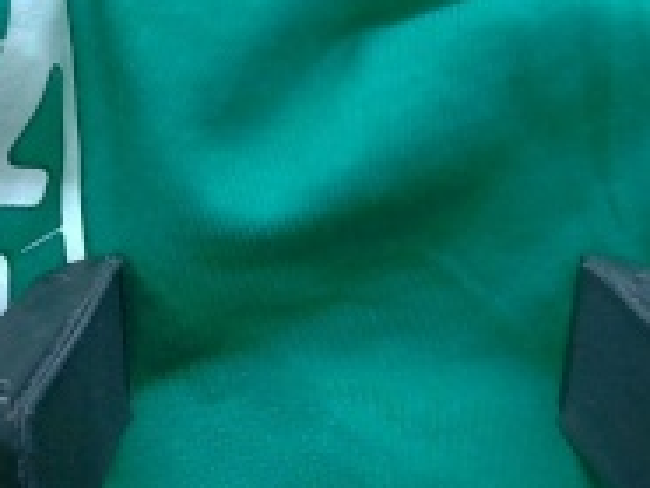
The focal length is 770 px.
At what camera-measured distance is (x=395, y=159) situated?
0.322ft

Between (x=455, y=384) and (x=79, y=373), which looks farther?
(x=455, y=384)

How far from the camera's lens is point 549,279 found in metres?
0.106

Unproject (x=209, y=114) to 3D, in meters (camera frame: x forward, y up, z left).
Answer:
(0.101, 0.017, 0.015)

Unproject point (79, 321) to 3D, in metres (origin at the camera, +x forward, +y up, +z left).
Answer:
(0.082, -0.008, 0.027)

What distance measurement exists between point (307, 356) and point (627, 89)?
59 mm

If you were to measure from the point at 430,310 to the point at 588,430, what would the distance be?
2.4 centimetres

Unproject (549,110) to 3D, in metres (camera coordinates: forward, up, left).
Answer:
(0.108, 0.018, -0.031)

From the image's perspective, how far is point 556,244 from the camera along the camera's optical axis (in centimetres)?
10.8

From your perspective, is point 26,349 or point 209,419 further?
point 209,419

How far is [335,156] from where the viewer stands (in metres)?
0.098

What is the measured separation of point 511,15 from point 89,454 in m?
0.078

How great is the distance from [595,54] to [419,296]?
0.137 feet

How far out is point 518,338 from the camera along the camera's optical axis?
4.09 inches

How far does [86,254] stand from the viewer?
4.14 inches

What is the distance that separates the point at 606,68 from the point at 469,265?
34 mm

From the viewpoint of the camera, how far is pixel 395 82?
0.104 metres

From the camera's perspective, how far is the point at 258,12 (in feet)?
0.341

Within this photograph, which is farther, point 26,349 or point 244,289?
point 244,289

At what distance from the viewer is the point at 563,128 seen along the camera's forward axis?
0.109 meters

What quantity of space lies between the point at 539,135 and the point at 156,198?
53mm
